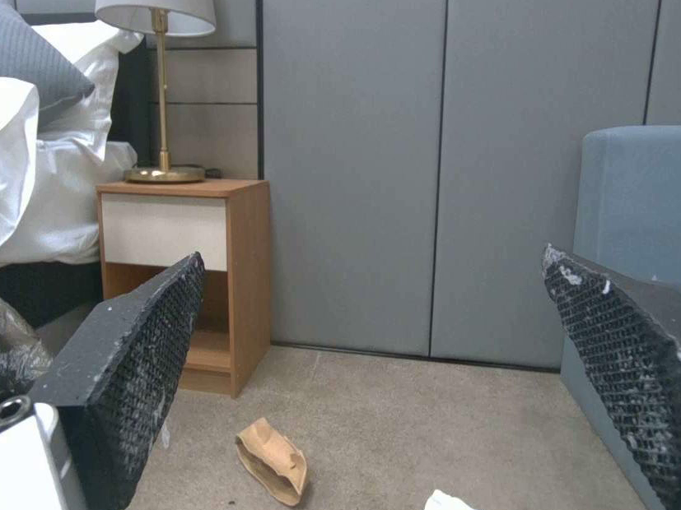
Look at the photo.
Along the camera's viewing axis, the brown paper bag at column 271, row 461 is 811 mm out.
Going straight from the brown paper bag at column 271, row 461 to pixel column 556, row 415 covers 755 mm.
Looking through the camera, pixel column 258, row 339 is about 1209 mm away.
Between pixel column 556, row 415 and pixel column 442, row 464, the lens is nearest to pixel column 442, row 464.
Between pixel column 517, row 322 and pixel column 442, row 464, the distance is 484 mm.
